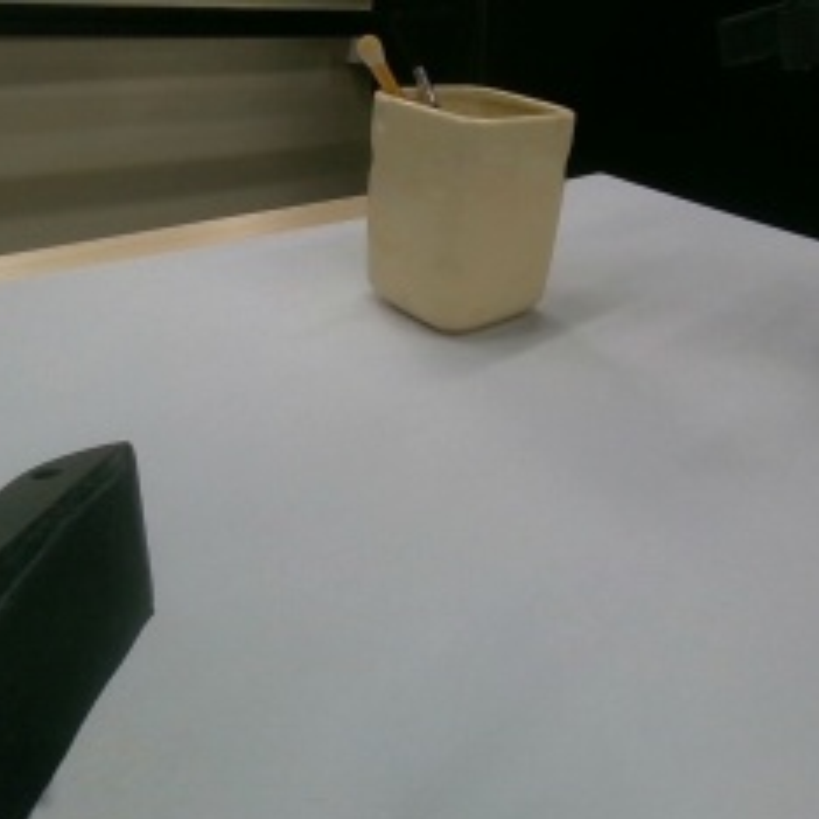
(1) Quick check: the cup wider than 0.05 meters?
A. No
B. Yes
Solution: B
